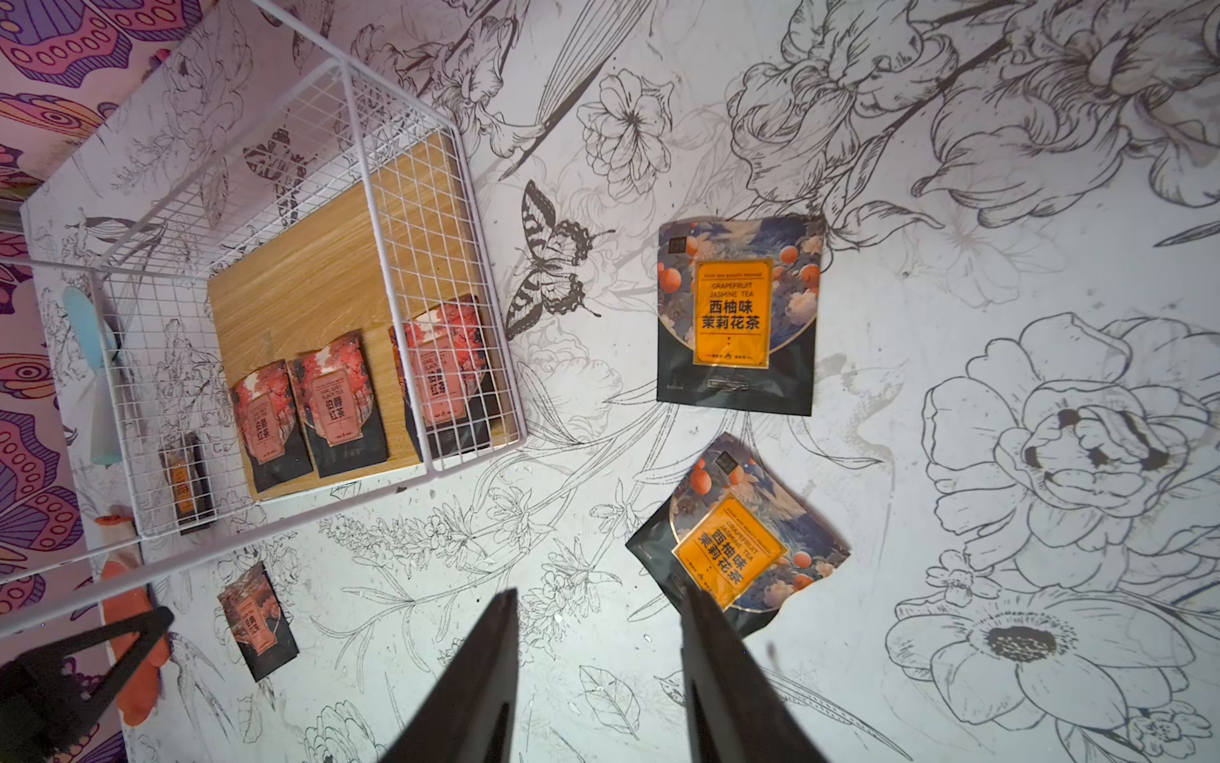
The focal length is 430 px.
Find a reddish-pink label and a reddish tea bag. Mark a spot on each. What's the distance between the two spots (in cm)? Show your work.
Reddish-pink label: pixel (337, 417), depth ≈ 32.1 cm
Reddish tea bag: pixel (264, 406), depth ≈ 35.3 cm
Difference in the image plane ≈ 8.0 cm
Depth difference = 35.3 - 32.1 = 3.2 cm
Distance = √(difference in the image plane² + depth difference²) = √(8.0² + 3.2²) = 8.6 cm
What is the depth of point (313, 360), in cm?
32.6
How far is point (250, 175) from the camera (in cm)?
36.8
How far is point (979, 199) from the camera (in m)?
0.178
